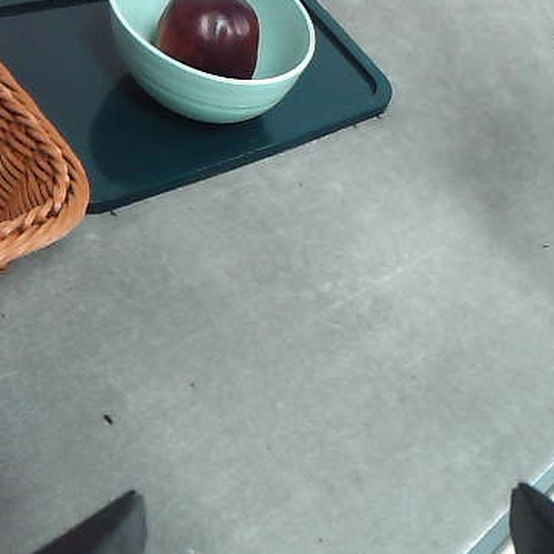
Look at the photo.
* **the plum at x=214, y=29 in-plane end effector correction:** Left by 6.7 cm and up by 9.7 cm.
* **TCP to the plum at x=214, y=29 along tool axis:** 32.5 cm.
